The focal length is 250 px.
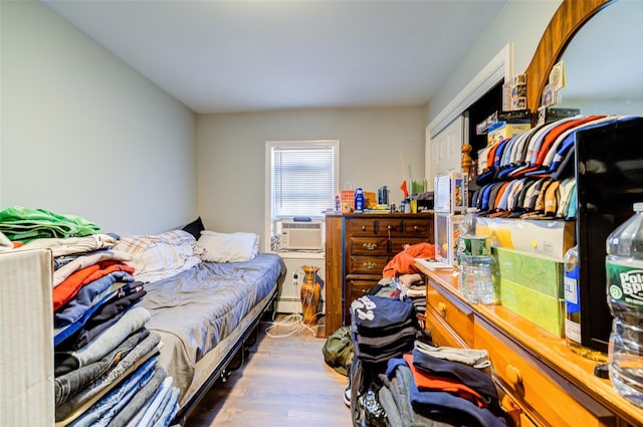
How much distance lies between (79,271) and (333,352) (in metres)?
1.75

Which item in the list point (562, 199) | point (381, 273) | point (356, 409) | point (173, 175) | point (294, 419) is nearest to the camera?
point (562, 199)

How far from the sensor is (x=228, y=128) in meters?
3.13

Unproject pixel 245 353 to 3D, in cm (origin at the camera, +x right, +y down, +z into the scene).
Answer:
(-63, 116, 208)

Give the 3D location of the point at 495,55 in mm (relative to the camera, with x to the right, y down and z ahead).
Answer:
(1047, -947, 1508)

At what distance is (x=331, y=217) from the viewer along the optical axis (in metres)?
2.43

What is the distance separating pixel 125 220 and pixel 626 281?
8.89ft

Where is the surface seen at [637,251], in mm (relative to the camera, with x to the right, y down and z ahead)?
(576, 70, 458)

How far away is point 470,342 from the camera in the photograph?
877 mm

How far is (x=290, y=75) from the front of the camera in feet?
7.25

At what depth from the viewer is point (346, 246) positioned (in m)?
2.34

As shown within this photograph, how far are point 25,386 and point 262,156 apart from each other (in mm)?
2886

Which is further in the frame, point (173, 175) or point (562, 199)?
point (173, 175)

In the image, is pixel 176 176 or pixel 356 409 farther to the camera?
pixel 176 176

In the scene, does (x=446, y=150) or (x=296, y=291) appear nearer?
(x=446, y=150)

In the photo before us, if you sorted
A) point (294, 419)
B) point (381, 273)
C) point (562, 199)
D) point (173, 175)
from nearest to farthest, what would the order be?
1. point (562, 199)
2. point (294, 419)
3. point (381, 273)
4. point (173, 175)

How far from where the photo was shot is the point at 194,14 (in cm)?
152

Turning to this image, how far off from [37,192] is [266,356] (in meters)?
1.90

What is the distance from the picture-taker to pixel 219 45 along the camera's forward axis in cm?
181

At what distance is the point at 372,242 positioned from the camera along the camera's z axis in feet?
7.59

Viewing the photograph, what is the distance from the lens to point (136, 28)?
166 cm

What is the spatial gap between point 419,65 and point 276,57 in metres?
1.16

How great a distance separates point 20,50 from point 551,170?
254 cm
